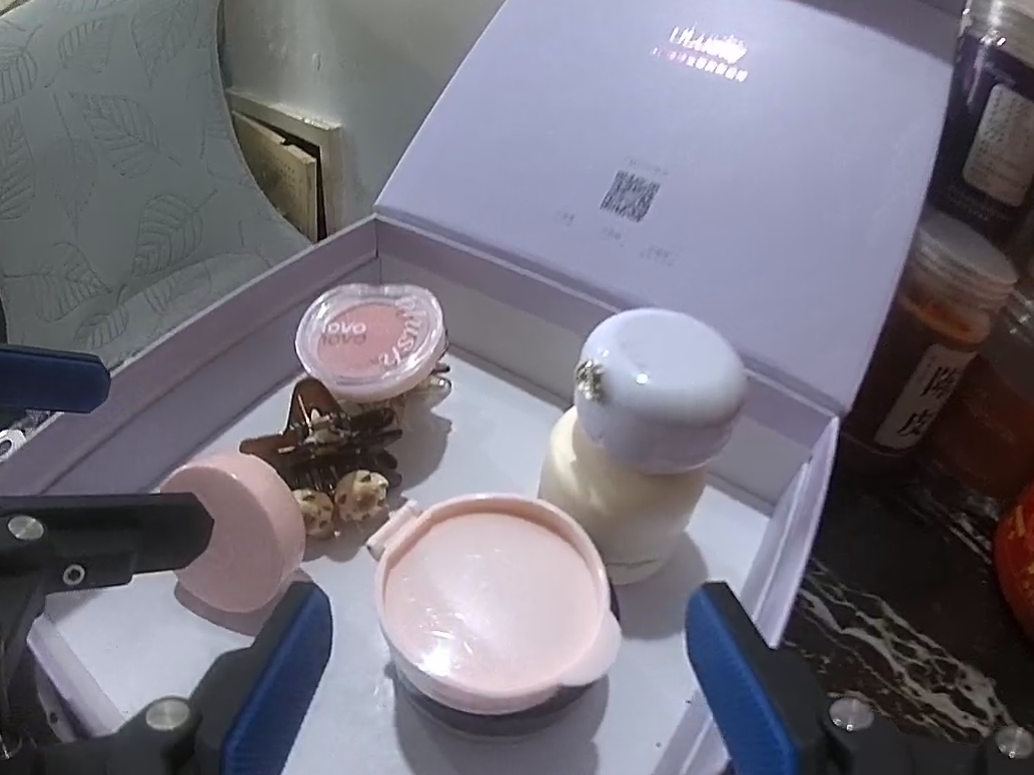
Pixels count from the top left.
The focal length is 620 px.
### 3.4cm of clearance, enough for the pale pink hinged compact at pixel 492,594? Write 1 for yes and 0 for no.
0

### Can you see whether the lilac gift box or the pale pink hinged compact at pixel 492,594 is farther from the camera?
the lilac gift box

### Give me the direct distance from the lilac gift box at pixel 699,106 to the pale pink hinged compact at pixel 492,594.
21.4cm

